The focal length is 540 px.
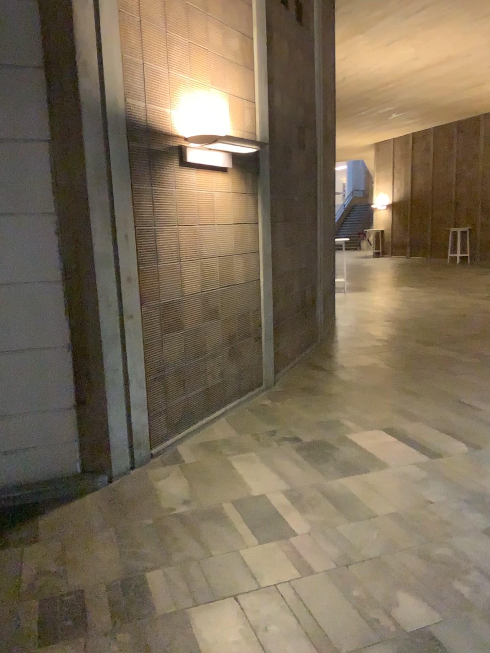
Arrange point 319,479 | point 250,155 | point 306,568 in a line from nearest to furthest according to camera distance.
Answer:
point 306,568, point 319,479, point 250,155

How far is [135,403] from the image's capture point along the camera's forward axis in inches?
140

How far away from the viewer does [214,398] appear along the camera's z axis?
14.5ft

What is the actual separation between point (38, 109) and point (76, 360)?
57.8 inches

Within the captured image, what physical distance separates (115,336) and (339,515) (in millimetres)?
1666

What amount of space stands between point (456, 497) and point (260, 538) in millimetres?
1176

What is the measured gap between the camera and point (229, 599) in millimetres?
2260

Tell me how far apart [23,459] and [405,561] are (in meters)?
2.28

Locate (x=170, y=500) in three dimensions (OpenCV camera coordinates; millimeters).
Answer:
(-418, 1035, 3104)

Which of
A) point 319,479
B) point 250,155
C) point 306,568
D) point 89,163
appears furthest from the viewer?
point 250,155

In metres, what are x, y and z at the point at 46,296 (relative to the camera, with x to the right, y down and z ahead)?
(-1.18, -0.14, 3.24)

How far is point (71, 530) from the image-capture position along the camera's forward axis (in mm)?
2812

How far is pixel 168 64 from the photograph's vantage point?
3600 millimetres

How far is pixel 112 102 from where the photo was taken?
316 cm

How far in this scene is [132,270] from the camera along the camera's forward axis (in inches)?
136

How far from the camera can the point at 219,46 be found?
13.4 feet

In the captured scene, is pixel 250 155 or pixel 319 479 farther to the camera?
pixel 250 155

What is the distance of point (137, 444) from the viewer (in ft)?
11.8

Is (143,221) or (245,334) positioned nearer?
(143,221)

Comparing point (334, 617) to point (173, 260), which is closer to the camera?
point (334, 617)

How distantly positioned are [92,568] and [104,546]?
0.58 ft

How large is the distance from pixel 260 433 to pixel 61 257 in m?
1.91

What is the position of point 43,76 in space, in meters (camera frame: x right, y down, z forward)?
(-1.12, -1.36, 3.04)
